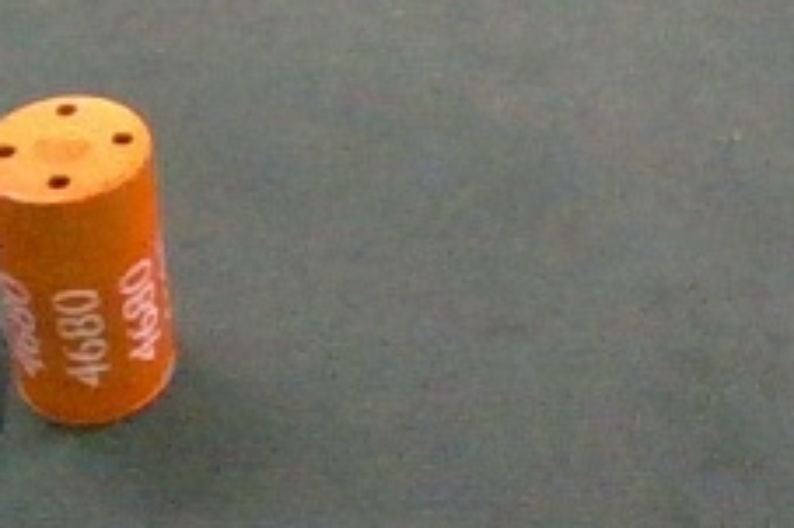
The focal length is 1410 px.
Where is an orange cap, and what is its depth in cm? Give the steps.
Location: (71, 260)
Edges: (52, 100), (113, 420)
Span in pixels = √((113 - 52)² + (420 - 100)²) = 326 px
True span ≈ 8.9 cm
Distance = focal length × true span / span in pixels = 1410 × 8.9 / 326 = 38.5 cm
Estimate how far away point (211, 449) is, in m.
0.378
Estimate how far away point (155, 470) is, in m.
0.370
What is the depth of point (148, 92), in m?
0.527
